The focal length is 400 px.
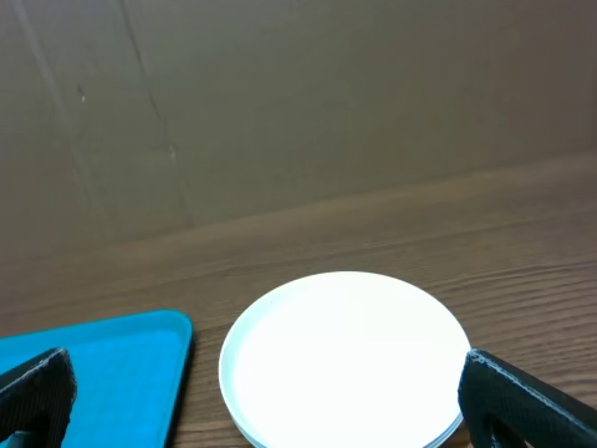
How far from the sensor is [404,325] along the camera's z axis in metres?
0.340

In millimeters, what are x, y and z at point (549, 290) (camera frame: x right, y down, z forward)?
(220, 59, 373)

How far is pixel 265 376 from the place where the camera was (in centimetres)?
32.2

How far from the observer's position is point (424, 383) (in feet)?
0.965

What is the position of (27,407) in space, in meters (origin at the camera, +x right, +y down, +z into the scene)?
(-0.052, 0.035, 0.073)

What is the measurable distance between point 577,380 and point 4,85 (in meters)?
0.725

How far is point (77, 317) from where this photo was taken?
18.36 inches

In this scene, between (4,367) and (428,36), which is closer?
(4,367)

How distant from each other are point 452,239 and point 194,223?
380 mm

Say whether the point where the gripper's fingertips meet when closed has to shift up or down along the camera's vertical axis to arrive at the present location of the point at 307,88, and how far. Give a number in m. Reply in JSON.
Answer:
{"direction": "up", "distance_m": 0.222}

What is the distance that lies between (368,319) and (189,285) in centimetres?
23.4

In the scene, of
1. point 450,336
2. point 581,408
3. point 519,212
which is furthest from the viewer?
point 519,212

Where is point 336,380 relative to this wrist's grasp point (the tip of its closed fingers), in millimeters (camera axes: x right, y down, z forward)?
(37, 86, 220)

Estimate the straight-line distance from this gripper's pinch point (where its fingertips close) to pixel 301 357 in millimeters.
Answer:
256

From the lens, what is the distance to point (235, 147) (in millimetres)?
593

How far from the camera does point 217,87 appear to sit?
55.6cm

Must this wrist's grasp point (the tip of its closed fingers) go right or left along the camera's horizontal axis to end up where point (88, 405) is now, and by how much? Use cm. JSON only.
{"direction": "left", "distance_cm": 17.4}

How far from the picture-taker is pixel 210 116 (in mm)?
572

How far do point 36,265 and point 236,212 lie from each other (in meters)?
0.341

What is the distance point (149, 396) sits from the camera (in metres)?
0.334

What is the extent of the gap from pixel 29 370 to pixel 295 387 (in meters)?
0.262

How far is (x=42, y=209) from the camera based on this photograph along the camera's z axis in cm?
61.8

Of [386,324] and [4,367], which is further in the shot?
[4,367]

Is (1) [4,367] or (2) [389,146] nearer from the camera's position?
(1) [4,367]

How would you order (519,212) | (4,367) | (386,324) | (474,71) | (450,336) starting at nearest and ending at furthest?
(450,336)
(386,324)
(4,367)
(519,212)
(474,71)

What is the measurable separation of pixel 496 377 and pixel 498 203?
1.623 ft

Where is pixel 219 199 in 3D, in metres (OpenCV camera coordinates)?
(-0.125, -0.038, 0.626)
